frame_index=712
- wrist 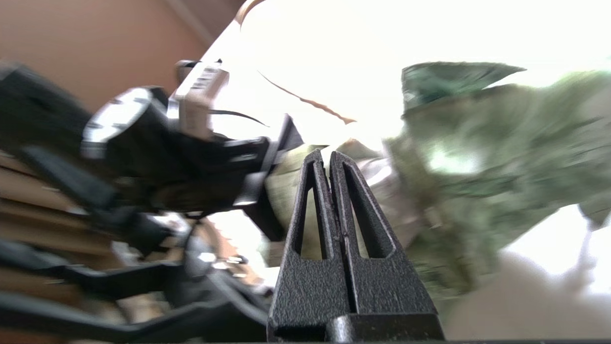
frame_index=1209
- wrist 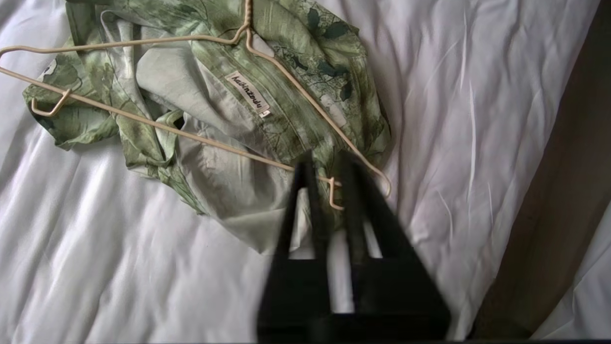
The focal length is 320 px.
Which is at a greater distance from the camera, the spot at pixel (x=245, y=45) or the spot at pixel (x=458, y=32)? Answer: Measured from the camera, the farther of the spot at pixel (x=245, y=45) and the spot at pixel (x=458, y=32) is the spot at pixel (x=458, y=32).
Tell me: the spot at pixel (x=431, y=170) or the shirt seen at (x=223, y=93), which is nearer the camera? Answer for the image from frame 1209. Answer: Of the spot at pixel (x=431, y=170) and the shirt seen at (x=223, y=93), nearest the camera position is the shirt seen at (x=223, y=93).
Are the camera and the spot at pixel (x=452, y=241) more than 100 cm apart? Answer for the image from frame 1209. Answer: nope
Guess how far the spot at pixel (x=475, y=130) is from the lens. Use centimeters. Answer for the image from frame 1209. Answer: The picture puts the spot at pixel (x=475, y=130) at a depth of 43.6 cm.
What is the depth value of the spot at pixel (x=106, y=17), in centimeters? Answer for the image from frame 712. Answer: The spot at pixel (x=106, y=17) is at a depth of 149.8 cm.
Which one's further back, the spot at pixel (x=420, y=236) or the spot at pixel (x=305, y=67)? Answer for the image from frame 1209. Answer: When the spot at pixel (x=420, y=236) and the spot at pixel (x=305, y=67) are compared by camera distance, the farther is the spot at pixel (x=420, y=236).
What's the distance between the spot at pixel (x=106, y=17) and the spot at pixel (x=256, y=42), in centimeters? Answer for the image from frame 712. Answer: Measured point to point, the spot at pixel (x=106, y=17) and the spot at pixel (x=256, y=42) are 112.8 cm apart.
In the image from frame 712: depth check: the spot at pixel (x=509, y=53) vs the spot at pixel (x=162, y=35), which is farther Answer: Of the spot at pixel (x=509, y=53) and the spot at pixel (x=162, y=35), the more distant from the viewpoint is the spot at pixel (x=162, y=35).
